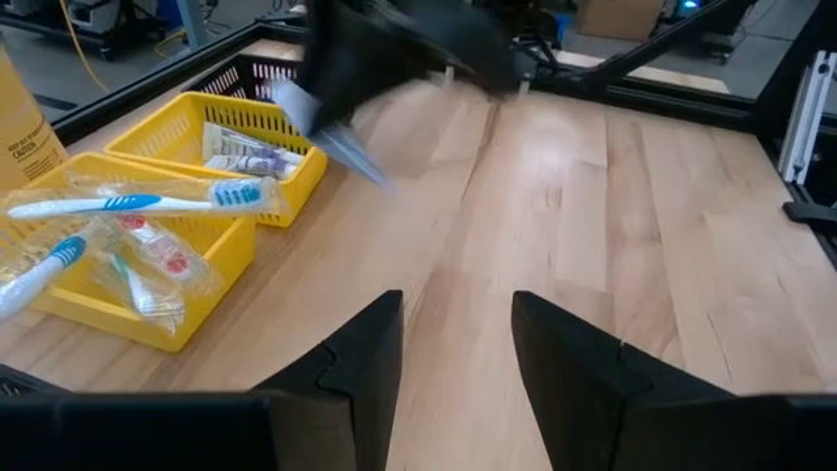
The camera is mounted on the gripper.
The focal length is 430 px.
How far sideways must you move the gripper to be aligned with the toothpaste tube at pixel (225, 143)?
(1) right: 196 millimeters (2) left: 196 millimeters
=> (2)
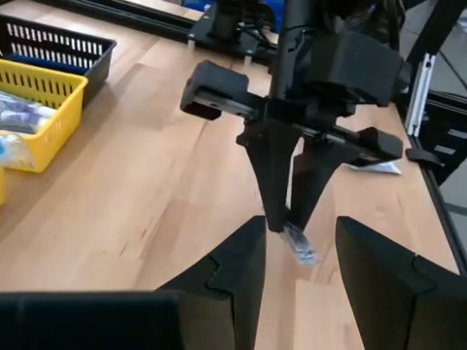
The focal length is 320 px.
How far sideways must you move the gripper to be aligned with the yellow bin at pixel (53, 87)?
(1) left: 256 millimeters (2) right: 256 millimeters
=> (1)
